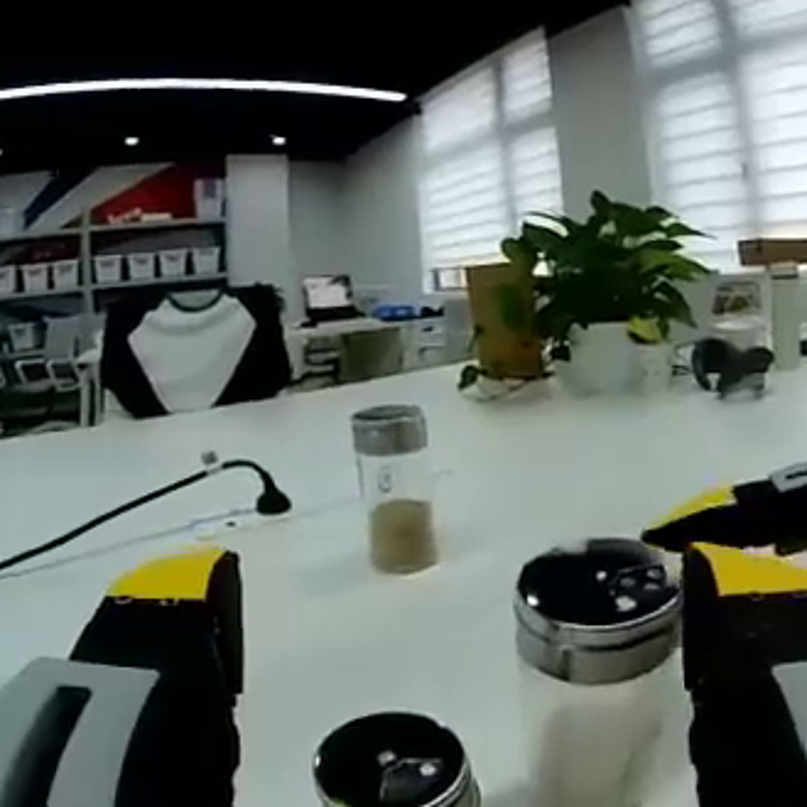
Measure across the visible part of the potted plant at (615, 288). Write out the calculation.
Physical span ≈ 29.0 cm
Edges: (537, 323), (685, 258)
Apparent span = √((685 - 537)² + (323 - 258)²) = 162 px
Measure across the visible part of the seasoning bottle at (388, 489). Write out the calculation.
Physical span ≈ 4.9 cm
Edges: (365, 493), (431, 484)
Apparent span = √((431 - 365)² + (493 - 484)²) = 67 px
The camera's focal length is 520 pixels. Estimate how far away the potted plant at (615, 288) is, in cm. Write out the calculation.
Depth = focal length · physical span / apparent span = 520 · 29.0 / 162 = 93.1 cm
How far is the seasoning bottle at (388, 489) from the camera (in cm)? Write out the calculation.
Depth = focal length · physical span / apparent span = 520 · 4.9 / 67 = 38.0 cm
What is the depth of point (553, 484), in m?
0.52
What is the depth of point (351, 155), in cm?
539.7
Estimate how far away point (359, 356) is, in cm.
356.2
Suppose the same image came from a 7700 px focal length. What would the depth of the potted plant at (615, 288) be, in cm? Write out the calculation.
Depth = focal length · physical span / apparent span = 7700 · 29.0 / 162 = 1378.4 cm
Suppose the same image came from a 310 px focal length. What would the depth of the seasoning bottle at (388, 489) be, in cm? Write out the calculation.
Depth = focal length · physical span / apparent span = 310 · 4.9 / 67 = 22.7 cm
